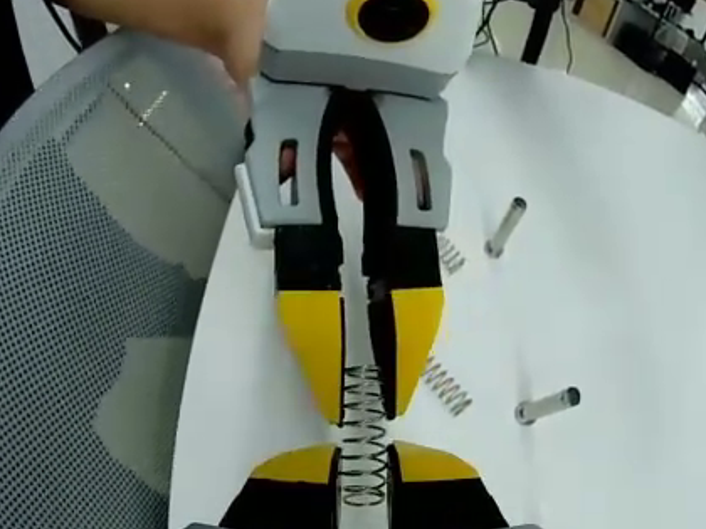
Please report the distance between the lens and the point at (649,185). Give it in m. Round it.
about 0.35 metres
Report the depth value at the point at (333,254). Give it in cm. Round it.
about 12 centimetres
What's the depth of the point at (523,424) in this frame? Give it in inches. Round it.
about 8 inches
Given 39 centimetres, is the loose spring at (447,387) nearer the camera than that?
yes
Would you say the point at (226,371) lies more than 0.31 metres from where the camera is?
no
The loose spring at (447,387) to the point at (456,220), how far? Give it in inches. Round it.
about 6 inches
